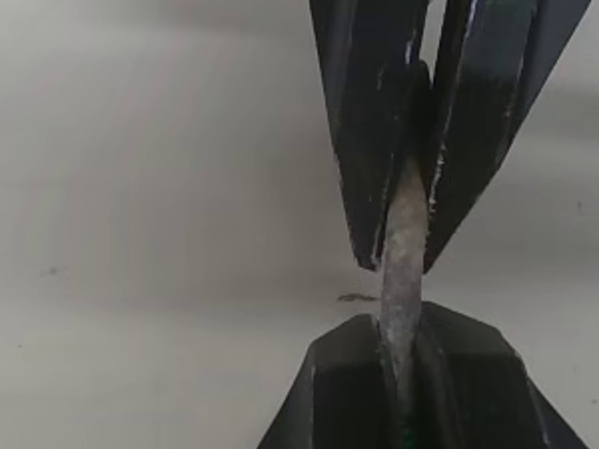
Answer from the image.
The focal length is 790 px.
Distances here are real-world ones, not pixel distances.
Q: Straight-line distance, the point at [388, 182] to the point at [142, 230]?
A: ~49 mm
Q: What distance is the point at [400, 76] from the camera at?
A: ~90 mm
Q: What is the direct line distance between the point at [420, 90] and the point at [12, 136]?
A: ~79 mm
